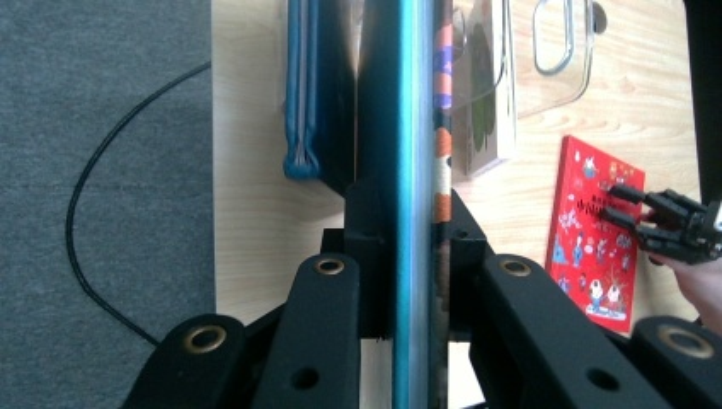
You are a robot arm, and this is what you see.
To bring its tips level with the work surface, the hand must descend 10.0 in.
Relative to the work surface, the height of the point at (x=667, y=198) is 2.7 in.
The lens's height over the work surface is 13.8 in.
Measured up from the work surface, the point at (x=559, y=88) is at 4.7 in.
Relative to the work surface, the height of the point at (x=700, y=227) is 4.2 in.
